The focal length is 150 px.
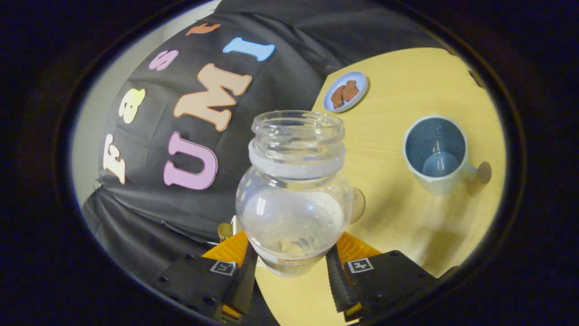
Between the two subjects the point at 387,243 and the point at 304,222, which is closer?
the point at 304,222

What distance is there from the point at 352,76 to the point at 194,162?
84.1 centimetres

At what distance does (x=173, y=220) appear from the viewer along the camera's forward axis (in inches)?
25.07

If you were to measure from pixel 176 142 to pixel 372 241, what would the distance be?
2.830 ft

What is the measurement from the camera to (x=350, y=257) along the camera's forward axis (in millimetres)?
79

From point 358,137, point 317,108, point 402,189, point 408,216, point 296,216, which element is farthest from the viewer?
point 317,108

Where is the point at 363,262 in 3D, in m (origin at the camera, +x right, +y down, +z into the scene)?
(0.042, 0.064, 0.064)

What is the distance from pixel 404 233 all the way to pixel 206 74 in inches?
38.99

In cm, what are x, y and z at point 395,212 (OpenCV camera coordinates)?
(18.3, 8.9, 20.7)

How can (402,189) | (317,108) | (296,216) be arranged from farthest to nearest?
(317,108)
(402,189)
(296,216)

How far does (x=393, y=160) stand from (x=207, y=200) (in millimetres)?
828

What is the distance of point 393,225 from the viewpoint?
0.654 ft

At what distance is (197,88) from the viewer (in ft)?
1.704

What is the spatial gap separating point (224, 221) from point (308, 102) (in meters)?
0.898

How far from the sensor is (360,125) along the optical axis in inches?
14.45

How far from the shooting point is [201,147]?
2.025ft

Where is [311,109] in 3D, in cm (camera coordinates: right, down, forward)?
(9.8, -36.1, 73.0)

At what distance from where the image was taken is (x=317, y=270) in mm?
275

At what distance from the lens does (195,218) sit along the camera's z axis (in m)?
0.685

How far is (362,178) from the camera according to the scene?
1.002 feet

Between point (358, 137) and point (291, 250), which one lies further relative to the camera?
point (358, 137)

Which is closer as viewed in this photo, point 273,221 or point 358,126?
point 273,221

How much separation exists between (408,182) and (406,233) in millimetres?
105
